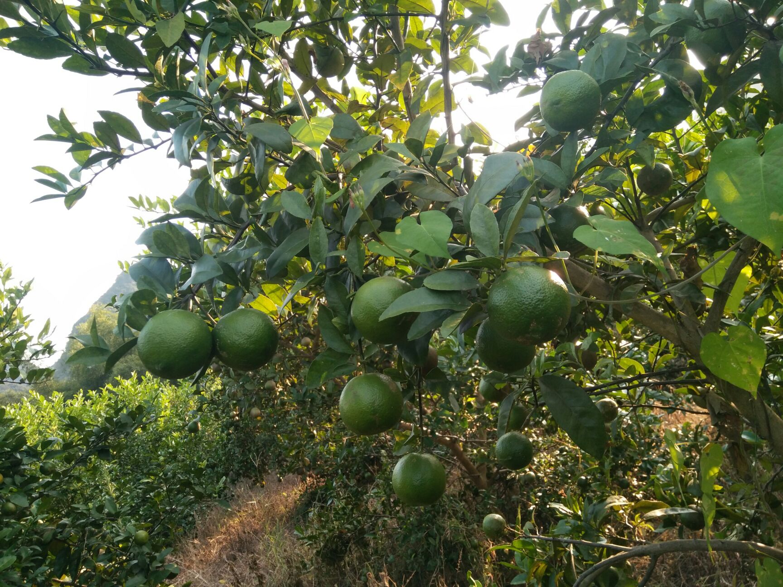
- From this vantage point, how far off is the green citrus fruit at (529, 305) in cm?
- 53.8 cm
- From this vantage point, how far off is the green leaf at (616, 238) in cm?
- 48.7 cm
- From this vantage point, how far off is the spot at (743, 17) in cm?
- 62.4 cm
- From this vantage point, how far off is the spot at (762, 211) in cm?
- 43.4 cm
- From this vantage point, how far off is the spot at (190, 360) in cm?
- 66.6 cm
- From this vantage point, how far off is the spot at (581, 411) in cm?
- 61.9 cm
- Using depth, how far is the green citrus fruit at (529, 305) from the green leaf at (616, 238) in cm?
- 9.7 cm
- Taking depth into account, what's the distance between the spot at (743, 17) and the spot at (762, 211) in cm?
- 31.6 cm
